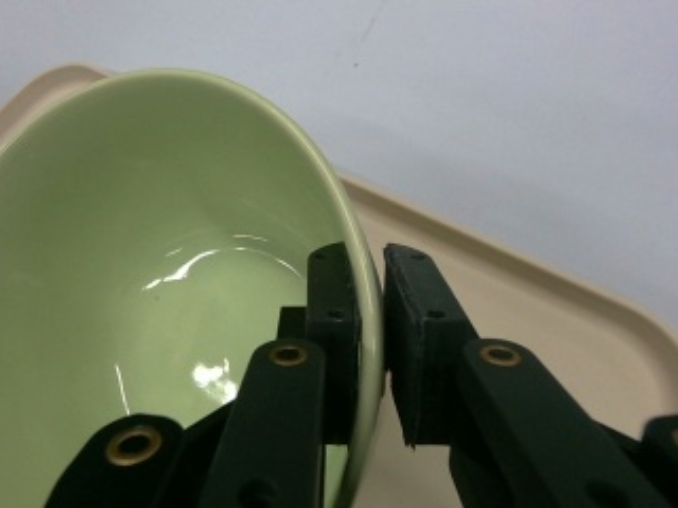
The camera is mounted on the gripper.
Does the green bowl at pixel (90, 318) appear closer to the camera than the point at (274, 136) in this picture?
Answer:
No
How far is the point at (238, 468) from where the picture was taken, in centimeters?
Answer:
4.9 cm
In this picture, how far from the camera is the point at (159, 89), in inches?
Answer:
3.7 in
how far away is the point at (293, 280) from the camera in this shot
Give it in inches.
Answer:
5.2 in
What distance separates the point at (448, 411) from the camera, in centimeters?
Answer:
7.1 cm
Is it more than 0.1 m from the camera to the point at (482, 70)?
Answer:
Yes
